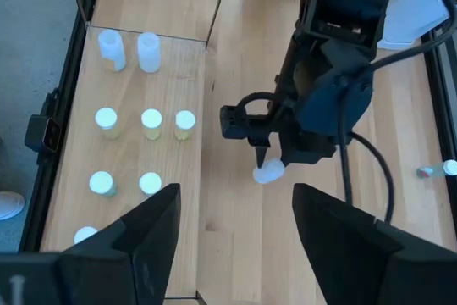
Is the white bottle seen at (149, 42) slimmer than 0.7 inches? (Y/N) N.
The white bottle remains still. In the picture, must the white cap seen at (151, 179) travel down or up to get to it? Up.
